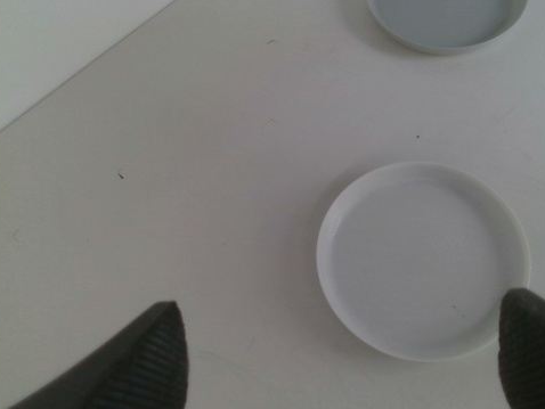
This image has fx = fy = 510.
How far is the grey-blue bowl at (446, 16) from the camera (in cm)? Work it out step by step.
Actual size ≈ 14.7 cm
Edges: (381, 27), (511, 27)
Size in the image = 511 − 381 = 130 px
Depth = focal length × actual size ÷ size in the image = 510 × 14.7 ÷ 130 = 57.7 cm
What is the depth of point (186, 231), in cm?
50.7
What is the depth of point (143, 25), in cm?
63.4
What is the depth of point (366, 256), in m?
0.467
